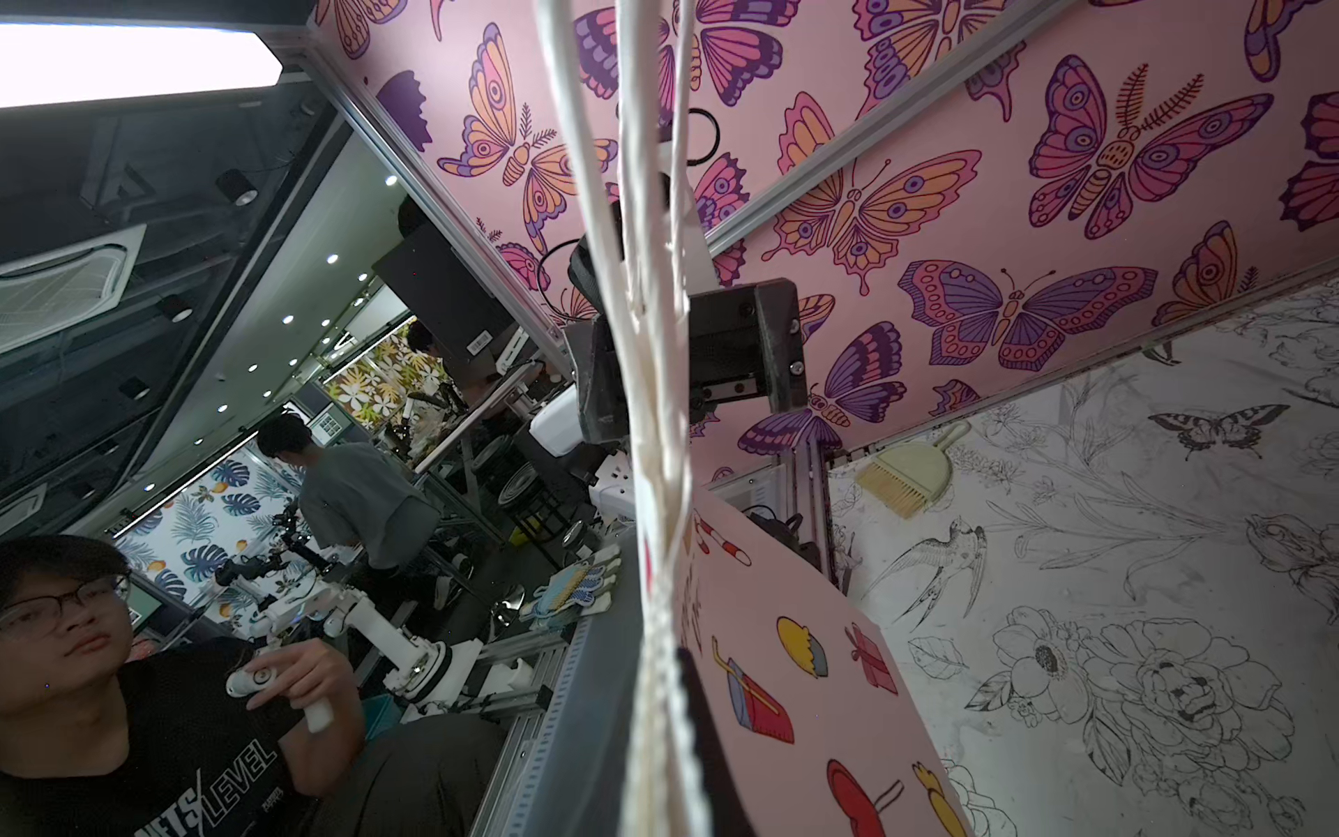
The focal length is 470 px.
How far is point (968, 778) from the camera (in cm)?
40.1
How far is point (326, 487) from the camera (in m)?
2.302
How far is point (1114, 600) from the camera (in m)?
0.422
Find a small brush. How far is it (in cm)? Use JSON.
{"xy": [906, 478], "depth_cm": 66.0}
